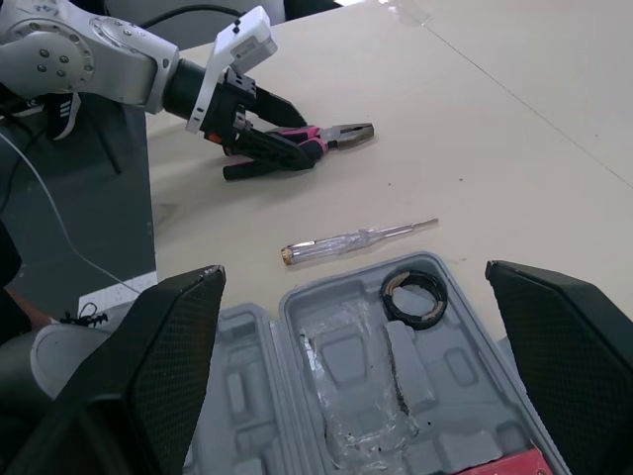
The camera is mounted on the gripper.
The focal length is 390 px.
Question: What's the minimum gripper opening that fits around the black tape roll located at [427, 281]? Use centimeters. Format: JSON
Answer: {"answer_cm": 4.4}

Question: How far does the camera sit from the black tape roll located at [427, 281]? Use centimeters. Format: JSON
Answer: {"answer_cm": 27.4}

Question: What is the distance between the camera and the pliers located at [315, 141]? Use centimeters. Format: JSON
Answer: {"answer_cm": 38.1}

